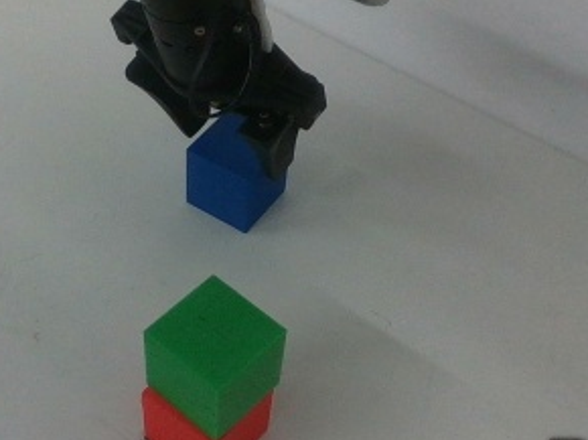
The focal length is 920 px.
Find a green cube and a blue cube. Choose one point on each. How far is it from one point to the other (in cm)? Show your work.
Green cube: at (213, 343), depth ≈ 43.1 cm
Blue cube: at (232, 191), depth ≈ 58.0 cm
Gap across the image ≈ 8.4 cm
Depth gap = 58.0 − 43.1 = 14.9 cm
Straight-line distance = √(gap across the image² + depth gap²) = √(8.4² + 14.9²) = 17.1 cm
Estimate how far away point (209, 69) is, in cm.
48.5
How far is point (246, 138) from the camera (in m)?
0.54
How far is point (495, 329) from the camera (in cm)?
56.6
